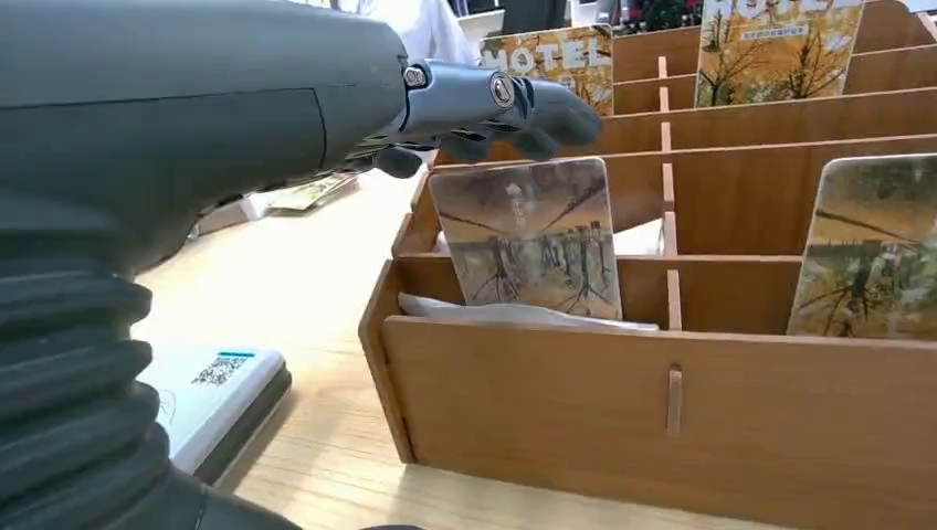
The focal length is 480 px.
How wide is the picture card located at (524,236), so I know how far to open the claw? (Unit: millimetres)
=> Probably around 52 millimetres.
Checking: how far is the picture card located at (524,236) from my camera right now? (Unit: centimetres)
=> The depth is 15 centimetres.
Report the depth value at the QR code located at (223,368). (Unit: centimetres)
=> Close to 23 centimetres.
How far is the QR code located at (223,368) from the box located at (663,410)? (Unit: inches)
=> Looks like 8 inches.
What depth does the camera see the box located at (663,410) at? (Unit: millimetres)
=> The box located at (663,410) sits about 142 millimetres away.
